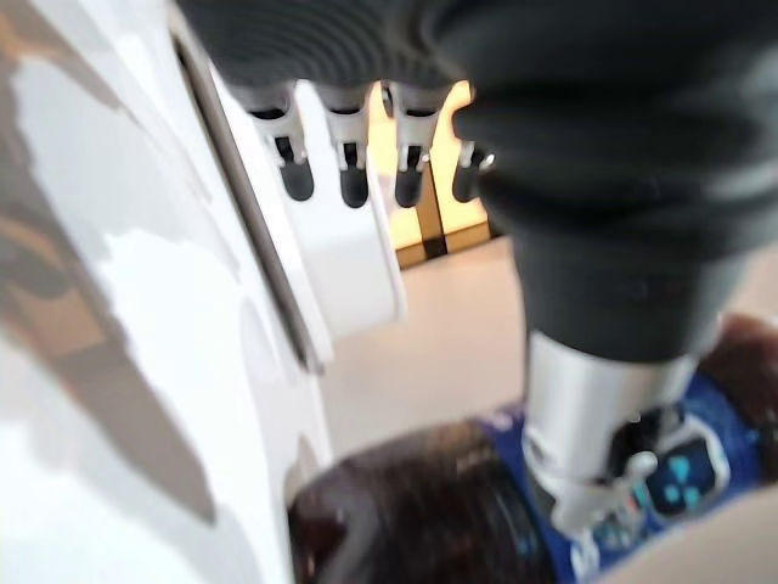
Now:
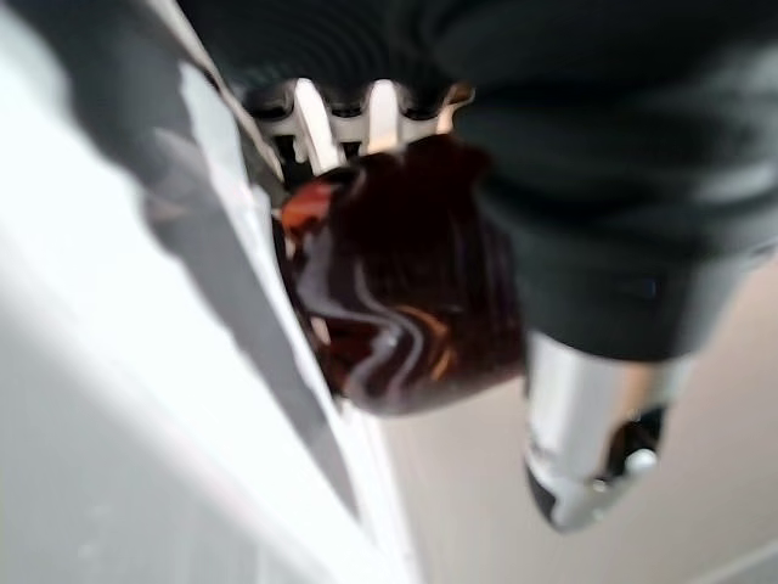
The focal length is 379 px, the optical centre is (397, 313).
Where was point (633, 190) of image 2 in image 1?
on the gripper
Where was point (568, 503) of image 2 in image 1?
on the gripper
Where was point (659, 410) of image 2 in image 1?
on the gripper
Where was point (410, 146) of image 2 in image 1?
[387, 471]
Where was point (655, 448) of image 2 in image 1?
on the gripper
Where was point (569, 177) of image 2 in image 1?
on the gripper
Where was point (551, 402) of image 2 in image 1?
on the gripper
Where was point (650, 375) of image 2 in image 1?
on the gripper
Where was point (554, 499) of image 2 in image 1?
on the gripper
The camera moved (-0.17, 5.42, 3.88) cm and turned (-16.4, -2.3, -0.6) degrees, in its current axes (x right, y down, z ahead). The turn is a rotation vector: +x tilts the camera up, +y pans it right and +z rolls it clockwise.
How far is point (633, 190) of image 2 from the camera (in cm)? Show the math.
Same point in image 1: it moves with the camera, so can't triangulate
Depth by eye ≈ 5.0 cm
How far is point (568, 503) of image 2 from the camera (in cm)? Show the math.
Same point in image 1: it moves with the camera, so can't triangulate
Depth by eye ≈ 9.1 cm
